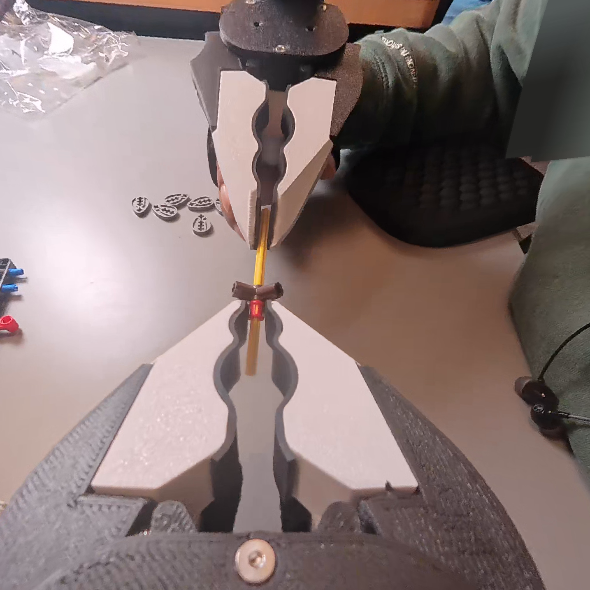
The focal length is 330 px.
deeper object, the spot at 344,238 vs the spot at 156,504: the spot at 344,238
closer to camera (the spot at 258,32 vs the spot at 413,224): the spot at 258,32
distance from camera to the spot at 108,179: 12.2 inches
the spot at 233,103 camera depth: 7.3 inches
